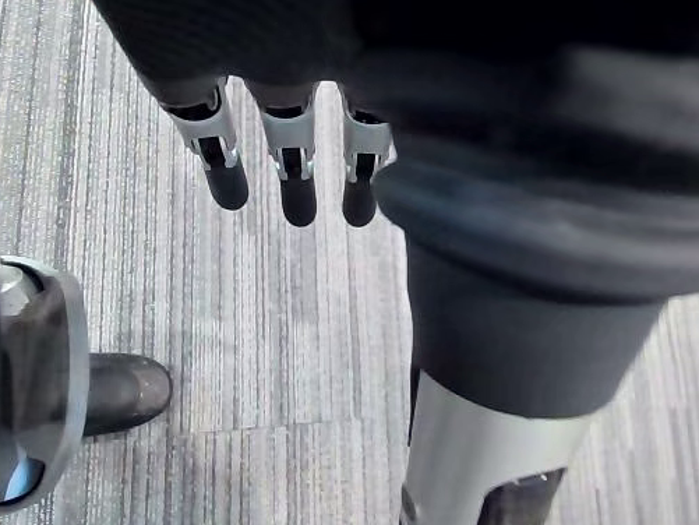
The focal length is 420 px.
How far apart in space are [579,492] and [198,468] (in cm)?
58.1

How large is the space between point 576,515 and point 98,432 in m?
0.668

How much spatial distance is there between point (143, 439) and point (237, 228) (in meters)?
0.220

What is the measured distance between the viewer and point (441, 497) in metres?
0.077

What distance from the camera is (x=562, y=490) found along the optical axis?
610 millimetres

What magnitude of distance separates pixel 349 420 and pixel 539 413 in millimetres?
438

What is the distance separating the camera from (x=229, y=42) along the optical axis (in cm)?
7.1

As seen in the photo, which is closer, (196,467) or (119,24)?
(119,24)

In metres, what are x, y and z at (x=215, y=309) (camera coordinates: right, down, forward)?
(-0.136, 0.048, 0.434)

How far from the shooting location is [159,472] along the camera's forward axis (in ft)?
1.254

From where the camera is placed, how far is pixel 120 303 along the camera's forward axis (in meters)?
0.397

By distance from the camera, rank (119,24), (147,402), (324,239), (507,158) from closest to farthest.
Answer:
1. (507,158)
2. (119,24)
3. (147,402)
4. (324,239)

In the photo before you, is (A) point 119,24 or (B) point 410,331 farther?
(B) point 410,331

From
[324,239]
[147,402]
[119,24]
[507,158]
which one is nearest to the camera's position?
[507,158]

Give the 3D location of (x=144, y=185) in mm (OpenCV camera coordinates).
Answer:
(-199, -74, 427)

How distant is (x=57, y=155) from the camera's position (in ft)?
1.302

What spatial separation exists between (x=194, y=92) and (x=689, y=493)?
111.9cm

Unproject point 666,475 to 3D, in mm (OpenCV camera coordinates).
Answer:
(610, 410, 751)

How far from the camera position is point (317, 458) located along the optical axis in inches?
17.50

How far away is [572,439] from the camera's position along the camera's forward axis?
6.9 cm

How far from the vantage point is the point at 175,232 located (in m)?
0.431

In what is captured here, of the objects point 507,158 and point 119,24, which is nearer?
point 507,158

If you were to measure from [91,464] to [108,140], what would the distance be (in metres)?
0.291
